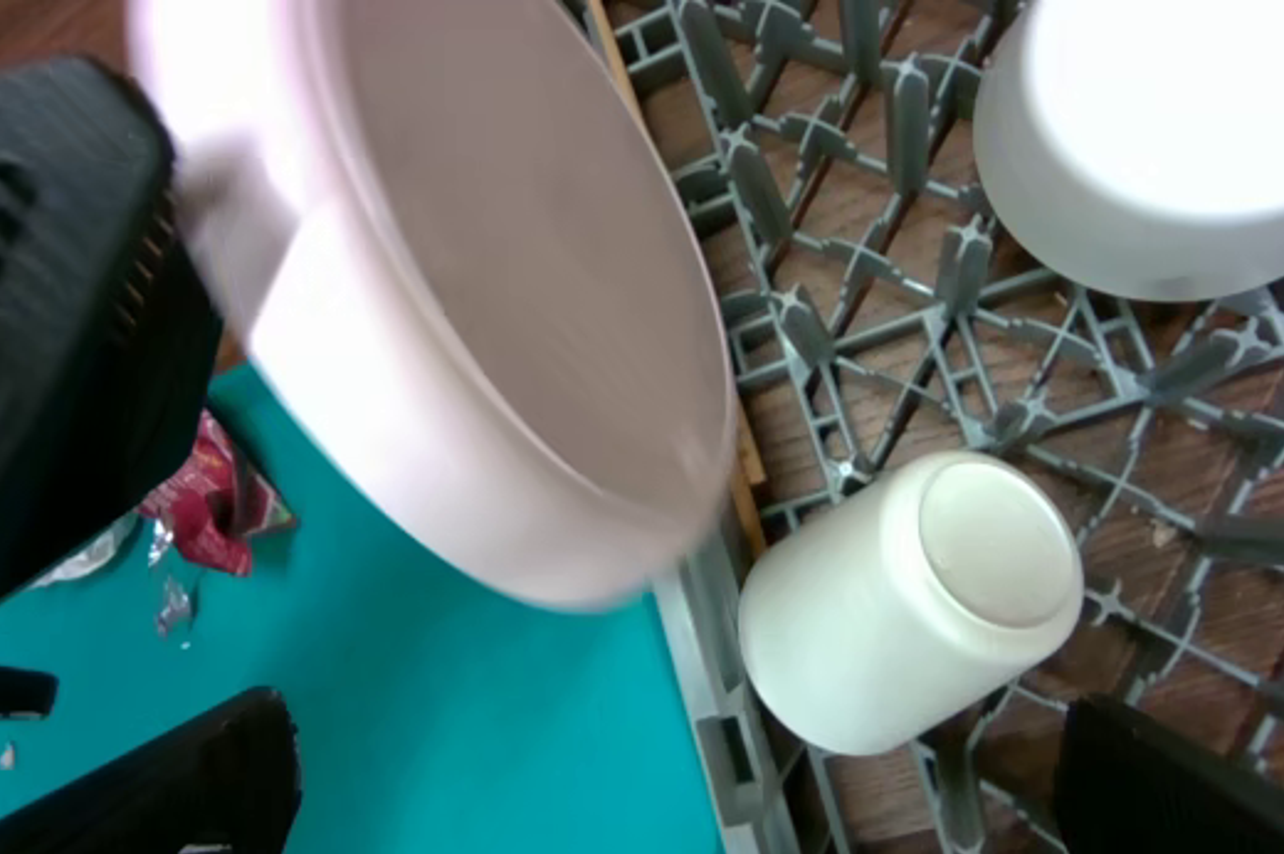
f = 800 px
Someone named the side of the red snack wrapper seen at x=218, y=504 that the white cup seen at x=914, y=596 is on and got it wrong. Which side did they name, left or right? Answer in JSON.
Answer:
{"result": "left"}
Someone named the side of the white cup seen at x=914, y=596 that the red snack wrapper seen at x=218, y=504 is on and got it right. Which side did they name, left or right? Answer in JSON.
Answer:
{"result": "left"}
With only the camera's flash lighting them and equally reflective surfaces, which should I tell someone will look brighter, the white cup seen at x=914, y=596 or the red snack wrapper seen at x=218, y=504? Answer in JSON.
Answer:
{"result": "the white cup"}
